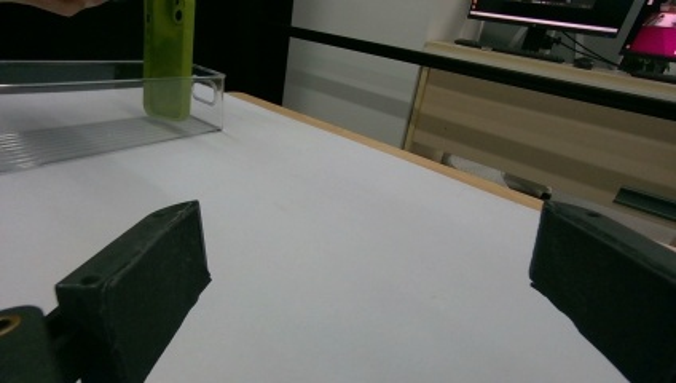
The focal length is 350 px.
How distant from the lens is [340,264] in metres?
0.257

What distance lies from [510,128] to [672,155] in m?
0.469

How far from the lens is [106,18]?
103.4cm

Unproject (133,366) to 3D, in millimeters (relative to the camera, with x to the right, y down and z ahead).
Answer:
(-38, 33, 64)

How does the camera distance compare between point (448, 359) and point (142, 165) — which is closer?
point (448, 359)

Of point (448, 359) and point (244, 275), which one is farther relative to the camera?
point (244, 275)

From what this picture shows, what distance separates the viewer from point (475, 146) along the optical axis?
1429 millimetres

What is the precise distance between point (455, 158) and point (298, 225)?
1803 mm

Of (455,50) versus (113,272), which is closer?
(113,272)

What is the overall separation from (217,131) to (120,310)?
0.434 m

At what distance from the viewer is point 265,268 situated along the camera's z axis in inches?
9.46

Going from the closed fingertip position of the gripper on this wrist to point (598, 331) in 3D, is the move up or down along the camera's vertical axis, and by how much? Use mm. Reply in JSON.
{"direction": "down", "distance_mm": 22}

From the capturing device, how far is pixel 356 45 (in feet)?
4.084

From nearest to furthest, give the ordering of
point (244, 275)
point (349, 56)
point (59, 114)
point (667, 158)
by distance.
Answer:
1. point (244, 275)
2. point (59, 114)
3. point (667, 158)
4. point (349, 56)

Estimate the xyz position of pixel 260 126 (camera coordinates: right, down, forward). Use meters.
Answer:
(-0.113, -0.094, 0.509)

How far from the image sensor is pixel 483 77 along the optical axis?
102.8 centimetres

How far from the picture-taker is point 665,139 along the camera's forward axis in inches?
41.93

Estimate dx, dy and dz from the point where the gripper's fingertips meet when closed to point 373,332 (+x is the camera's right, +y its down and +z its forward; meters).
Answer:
(0.013, 0.077, 0.092)

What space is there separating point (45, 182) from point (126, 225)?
105 mm

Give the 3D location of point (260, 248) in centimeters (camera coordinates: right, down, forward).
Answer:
(-5.7, 4.3, 25.9)

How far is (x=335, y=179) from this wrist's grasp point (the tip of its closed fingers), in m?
0.273

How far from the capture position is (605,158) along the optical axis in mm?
1174

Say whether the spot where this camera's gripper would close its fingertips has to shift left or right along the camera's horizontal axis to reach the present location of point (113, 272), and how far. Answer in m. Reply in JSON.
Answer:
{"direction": "left", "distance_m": 0.048}

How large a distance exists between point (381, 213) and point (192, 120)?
266 mm

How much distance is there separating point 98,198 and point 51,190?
0.130ft

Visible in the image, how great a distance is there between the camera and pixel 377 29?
1.467 metres

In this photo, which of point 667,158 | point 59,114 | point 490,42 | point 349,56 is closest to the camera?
point 59,114
